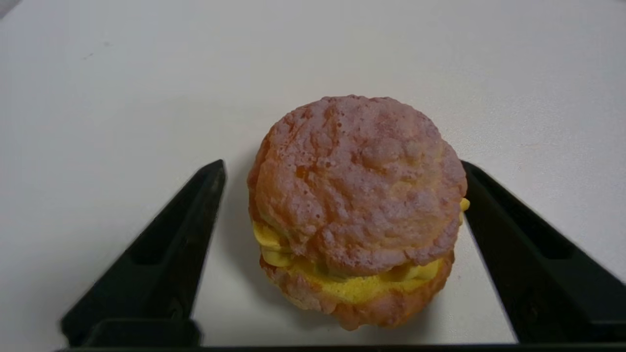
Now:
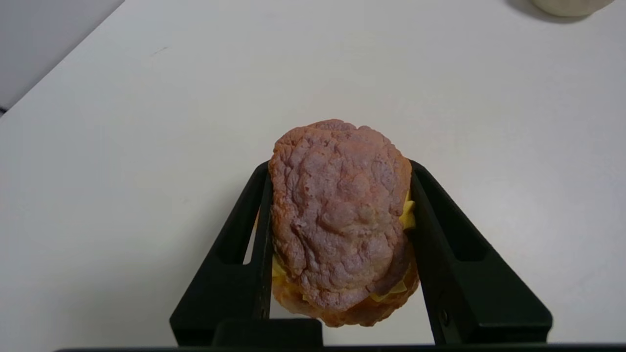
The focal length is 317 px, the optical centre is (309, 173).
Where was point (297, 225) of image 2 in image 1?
moved
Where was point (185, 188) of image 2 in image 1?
hidden
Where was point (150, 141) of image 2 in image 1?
[85, 186]
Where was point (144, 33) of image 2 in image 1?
[73, 27]
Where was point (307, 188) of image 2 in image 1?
moved
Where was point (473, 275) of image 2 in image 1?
on the gripper
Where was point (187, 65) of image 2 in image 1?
[136, 73]
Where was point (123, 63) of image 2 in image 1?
[43, 72]
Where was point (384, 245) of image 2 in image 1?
moved
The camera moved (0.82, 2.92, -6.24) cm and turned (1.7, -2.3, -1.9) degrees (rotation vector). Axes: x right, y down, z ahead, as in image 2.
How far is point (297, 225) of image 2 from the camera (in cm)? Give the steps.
Same point in image 1: it moved, so can't triangulate
Depth by eye ≈ 9.2 cm
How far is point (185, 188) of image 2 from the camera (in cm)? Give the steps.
Same point in image 1: hidden, so can't triangulate
Depth by eye ≈ 20.3 cm
